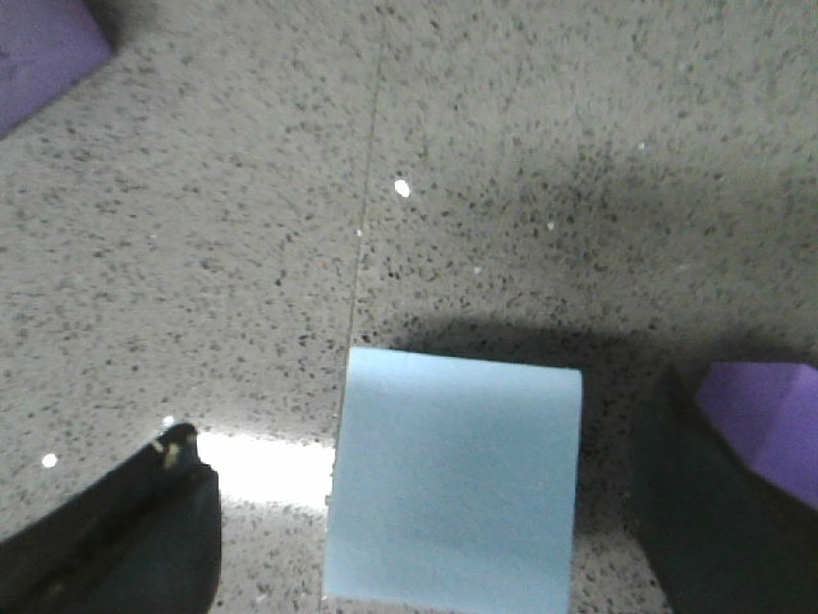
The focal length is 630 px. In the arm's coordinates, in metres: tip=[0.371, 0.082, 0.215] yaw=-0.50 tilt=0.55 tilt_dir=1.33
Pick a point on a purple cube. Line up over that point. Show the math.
Purple cube: at (759, 403)
Going straight down, the gripper lands at: (443, 448)
Offset right in the picture: about 0.076 m
Offset up in the picture: about 0.009 m
Picture right, in the arm's axes = (cos(yaw), sin(yaw)) = (cos(-0.50), sin(-0.50)) = (0.878, -0.479)
Picture up, in the arm's axes = (-sin(yaw), cos(yaw)) = (0.479, 0.878)
Move = offset right * picture right + offset up * picture up = 0.076 * (0.878, -0.479) + 0.009 * (0.479, 0.878) = (0.071, -0.029) m
Goal = tip + move = (0.371, 0.082) + (0.071, -0.029) = (0.442, 0.053) m
Distance to move = sqrt(0.071^2 + (-0.029)^2) = 0.077 m
Lined up before moving (within 0.02 m)? 0.077 >= 0.02, so no
